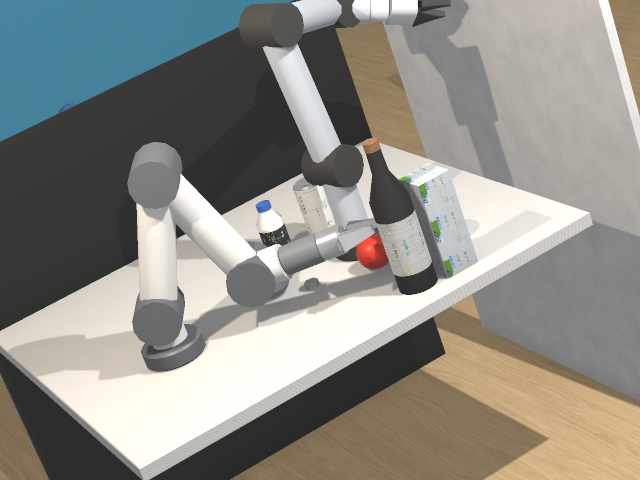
Query: Pixel 487,298 closer than the box at pixel 440,219? Answer yes or no.
Result: no
Query: Along the viewing direction, how far away is the can at pixel 313,206? Measure in meters. A rough figure will do.
Result: 3.5m
Query: Pixel 533,304 is it farther from camera than the bottle at pixel 398,226? Answer yes or no.
Result: yes
Query: Kindly provide the distance between the can at pixel 313,206 and the box at pixel 440,219. Measure in meters. A rough figure will do.
Result: 0.4m
Query: Of pixel 144,354 and pixel 405,32, which is a longer way from the camera?
Result: pixel 405,32
Query: Could you estimate how far pixel 554,364 is from the camera? Measure in meters. A rough figure will do.
Result: 4.0m
Query: quick q: pixel 385,406 under 2.8m from the cam? Answer yes or no.
Result: no
Query: Please estimate how far pixel 405,32 lies from the bottle at pixel 398,226. Measure in meters. A rough figure will do.
Result: 0.9m
